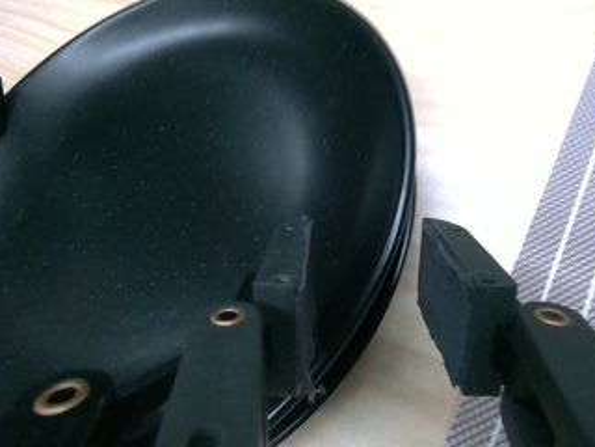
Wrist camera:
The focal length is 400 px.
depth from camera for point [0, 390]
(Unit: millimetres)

159 millimetres

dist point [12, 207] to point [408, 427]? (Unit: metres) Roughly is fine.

0.20 metres

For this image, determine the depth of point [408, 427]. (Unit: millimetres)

129 millimetres

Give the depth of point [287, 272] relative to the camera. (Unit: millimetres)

78 millimetres

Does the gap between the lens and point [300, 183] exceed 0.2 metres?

Nope

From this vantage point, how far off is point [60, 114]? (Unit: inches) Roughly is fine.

8 inches

